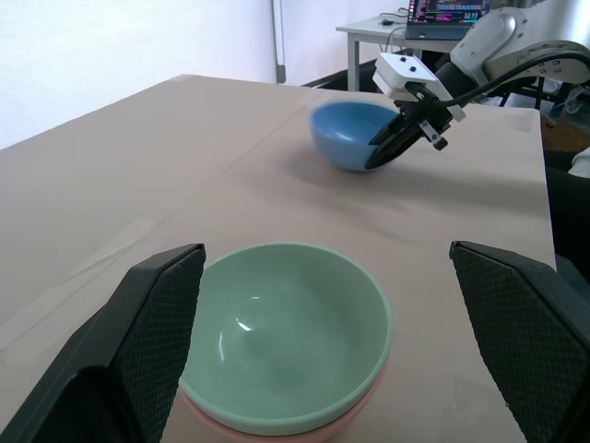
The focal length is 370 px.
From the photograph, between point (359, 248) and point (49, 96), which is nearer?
point (359, 248)

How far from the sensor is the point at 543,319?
0.216 ft

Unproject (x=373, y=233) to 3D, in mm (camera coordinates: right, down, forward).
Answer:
(82, 12, 378)

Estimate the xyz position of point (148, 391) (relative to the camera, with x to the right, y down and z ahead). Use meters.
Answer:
(-0.026, 0.031, 0.065)

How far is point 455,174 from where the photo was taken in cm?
45.7

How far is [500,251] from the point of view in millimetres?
86

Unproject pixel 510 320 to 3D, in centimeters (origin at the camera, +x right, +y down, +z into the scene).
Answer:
(4.5, 2.1, 7.6)

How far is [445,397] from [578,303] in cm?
20.5

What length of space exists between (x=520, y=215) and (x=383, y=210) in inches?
5.66

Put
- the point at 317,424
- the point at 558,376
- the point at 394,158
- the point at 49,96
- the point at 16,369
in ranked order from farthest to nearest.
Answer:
the point at 49,96, the point at 394,158, the point at 16,369, the point at 317,424, the point at 558,376

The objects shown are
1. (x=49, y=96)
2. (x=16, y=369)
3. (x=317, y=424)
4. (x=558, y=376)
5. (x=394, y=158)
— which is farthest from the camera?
(x=49, y=96)

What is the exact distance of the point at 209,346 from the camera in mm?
254

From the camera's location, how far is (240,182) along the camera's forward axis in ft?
1.572

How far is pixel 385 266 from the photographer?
340mm

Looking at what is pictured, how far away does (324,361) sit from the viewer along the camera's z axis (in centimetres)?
25.3

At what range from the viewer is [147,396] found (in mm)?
65

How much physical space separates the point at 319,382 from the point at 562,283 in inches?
7.83

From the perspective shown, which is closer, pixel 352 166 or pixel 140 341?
pixel 140 341

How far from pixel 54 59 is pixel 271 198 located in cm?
66.8

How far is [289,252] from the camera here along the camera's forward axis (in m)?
0.283

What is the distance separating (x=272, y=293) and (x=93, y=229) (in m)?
0.247

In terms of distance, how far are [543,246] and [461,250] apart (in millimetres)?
317

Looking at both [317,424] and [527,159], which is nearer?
[317,424]
